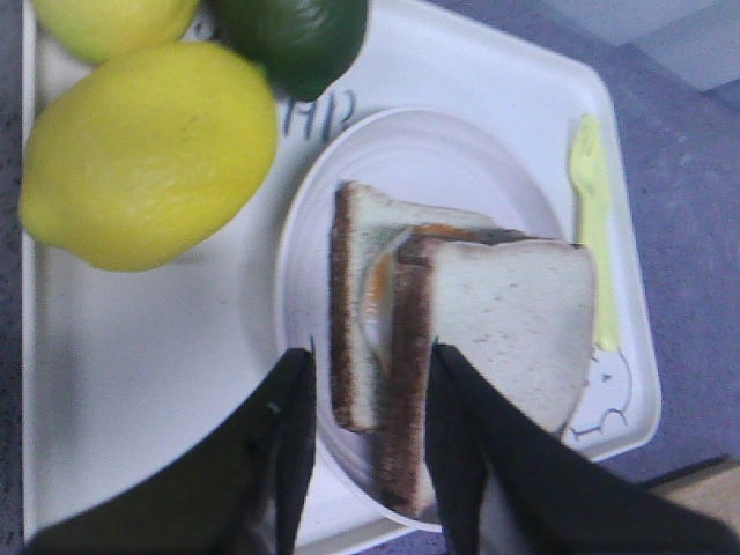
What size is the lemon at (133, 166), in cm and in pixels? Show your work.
True size ≈ 8.7 cm
Edge pixels: (40, 239), (258, 70)
Size in pixels = sqrt((258 - 40)^2 + (239 - 70)^2) = 276 px
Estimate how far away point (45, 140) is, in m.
0.160
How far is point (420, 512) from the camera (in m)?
0.226
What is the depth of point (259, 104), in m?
0.188
